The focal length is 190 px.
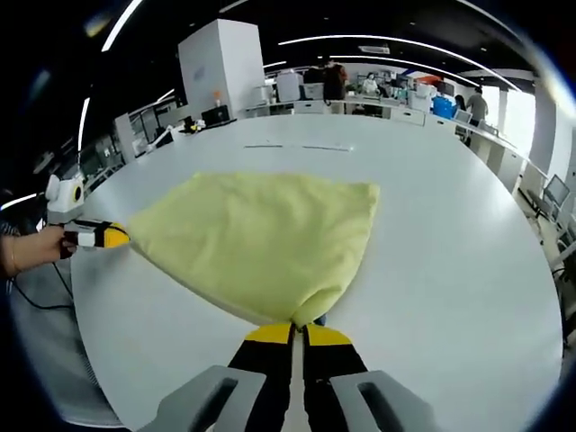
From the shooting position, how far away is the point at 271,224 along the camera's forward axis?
21.3 cm

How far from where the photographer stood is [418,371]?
0.282 ft

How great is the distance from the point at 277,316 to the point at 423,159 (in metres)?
0.43

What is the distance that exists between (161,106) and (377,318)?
6.74 m

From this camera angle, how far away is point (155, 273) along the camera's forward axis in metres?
0.18

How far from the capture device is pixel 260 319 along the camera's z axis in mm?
135

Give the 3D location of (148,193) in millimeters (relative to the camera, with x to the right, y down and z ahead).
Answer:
(-369, -102, 370)

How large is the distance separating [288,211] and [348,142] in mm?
319

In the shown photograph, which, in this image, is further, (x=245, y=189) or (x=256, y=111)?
(x=256, y=111)

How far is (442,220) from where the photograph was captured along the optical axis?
0.19 m

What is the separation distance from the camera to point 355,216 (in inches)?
8.13

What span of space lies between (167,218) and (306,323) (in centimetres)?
27.0

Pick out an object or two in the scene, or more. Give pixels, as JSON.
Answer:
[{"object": "white pillar", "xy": [220, 63]}]

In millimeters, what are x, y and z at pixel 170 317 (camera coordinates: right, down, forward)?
(-116, 77, 138)

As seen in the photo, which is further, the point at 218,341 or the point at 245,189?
the point at 245,189

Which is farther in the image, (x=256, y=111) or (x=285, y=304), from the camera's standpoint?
(x=256, y=111)

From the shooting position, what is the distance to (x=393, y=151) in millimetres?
372

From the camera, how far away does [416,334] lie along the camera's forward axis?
0.11 metres
